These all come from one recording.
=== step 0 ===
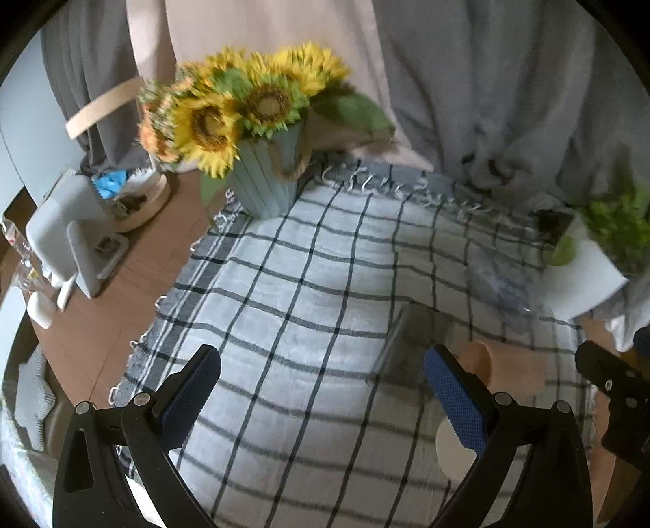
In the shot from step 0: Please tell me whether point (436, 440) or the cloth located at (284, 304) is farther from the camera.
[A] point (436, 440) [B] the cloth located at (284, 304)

[B]

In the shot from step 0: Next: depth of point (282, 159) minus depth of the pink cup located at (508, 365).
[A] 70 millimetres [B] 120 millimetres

[B]

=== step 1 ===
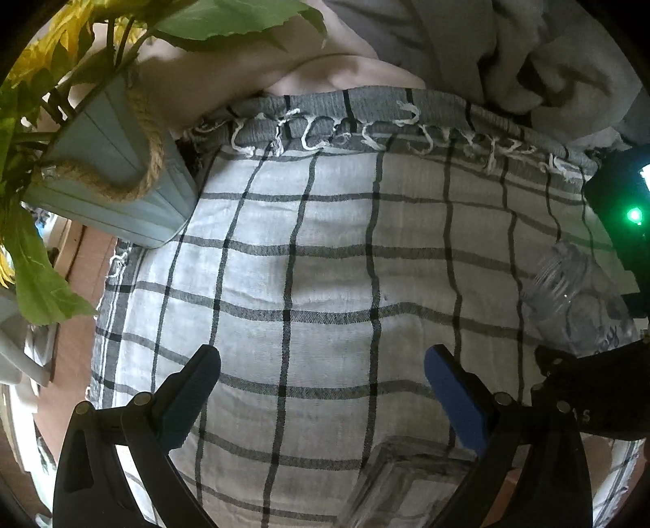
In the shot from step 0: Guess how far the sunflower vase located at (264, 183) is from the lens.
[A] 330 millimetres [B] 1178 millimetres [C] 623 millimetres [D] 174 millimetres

[A]

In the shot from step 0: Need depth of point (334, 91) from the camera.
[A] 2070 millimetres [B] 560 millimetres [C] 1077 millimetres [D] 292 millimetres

[D]

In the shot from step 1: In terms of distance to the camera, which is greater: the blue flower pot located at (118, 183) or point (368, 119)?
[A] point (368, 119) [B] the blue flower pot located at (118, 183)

[A]

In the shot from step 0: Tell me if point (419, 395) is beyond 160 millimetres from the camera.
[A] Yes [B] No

[A]

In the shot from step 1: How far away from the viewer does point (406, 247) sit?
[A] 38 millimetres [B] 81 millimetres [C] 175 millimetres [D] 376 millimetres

[C]

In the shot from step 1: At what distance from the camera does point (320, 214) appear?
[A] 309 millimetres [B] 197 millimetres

[B]

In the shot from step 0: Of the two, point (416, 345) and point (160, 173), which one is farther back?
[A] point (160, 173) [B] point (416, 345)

[A]

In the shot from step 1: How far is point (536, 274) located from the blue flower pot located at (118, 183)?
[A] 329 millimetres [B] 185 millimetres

[A]

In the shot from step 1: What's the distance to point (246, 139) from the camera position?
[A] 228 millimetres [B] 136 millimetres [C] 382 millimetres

[A]

